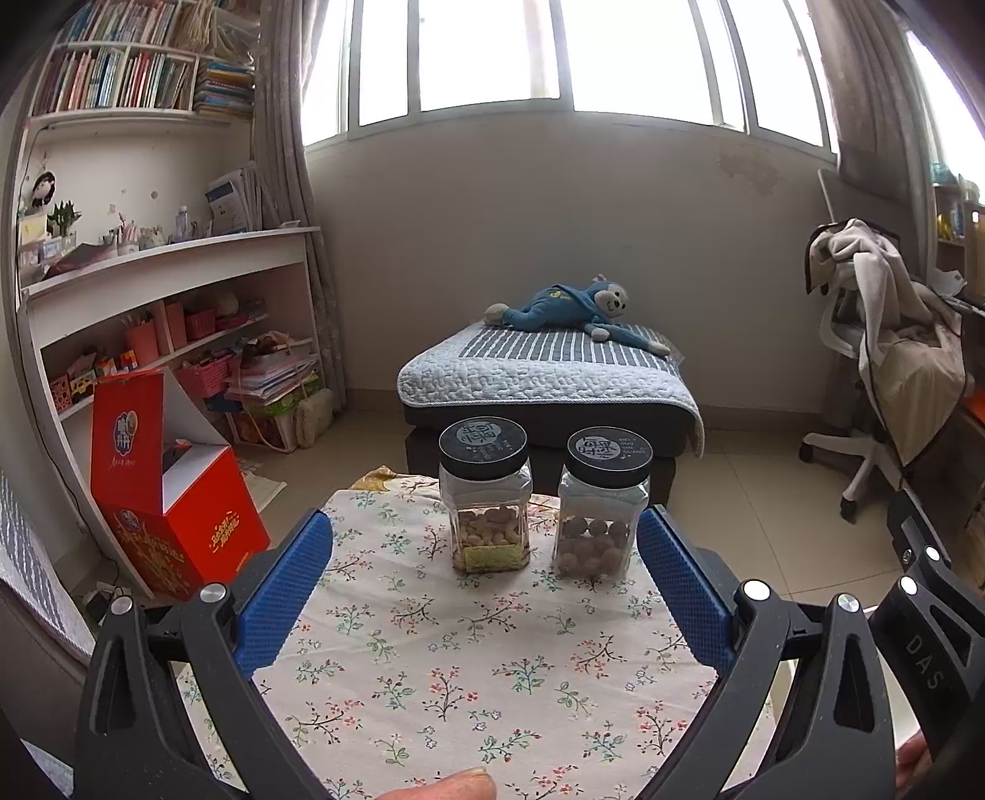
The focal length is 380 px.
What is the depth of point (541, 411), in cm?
64.8
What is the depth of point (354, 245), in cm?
121.2
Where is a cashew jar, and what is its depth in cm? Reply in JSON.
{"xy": [489, 502], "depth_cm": 37.2}
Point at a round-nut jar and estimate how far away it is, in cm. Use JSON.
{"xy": [600, 504], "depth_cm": 34.9}
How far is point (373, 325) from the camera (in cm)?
132.9
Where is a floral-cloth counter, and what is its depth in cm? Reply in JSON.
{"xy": [467, 671], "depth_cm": 30.1}
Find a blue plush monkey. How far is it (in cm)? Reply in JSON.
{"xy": [564, 307], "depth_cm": 89.8}
